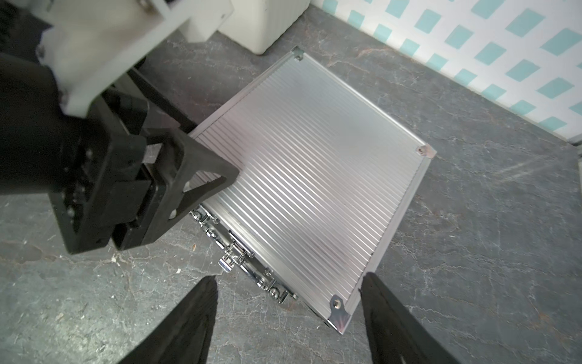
How far sideways, vertically and forward or back is the silver case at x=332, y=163 from the tool tip? Roughly is fine.
Answer:
right by 5 centimetres, then up by 0 centimetres, then forward by 13 centimetres
